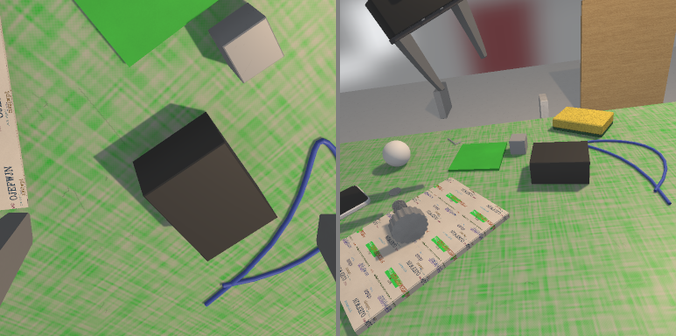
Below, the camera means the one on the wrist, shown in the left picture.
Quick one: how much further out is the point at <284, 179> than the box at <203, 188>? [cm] 7.4 cm
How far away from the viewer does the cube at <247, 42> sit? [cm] 27.3 cm
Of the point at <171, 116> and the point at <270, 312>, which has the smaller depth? the point at <171, 116>
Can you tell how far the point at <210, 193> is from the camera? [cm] 32.1 cm
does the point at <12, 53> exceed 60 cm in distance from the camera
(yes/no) no
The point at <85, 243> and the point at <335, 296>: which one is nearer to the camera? the point at <85, 243>
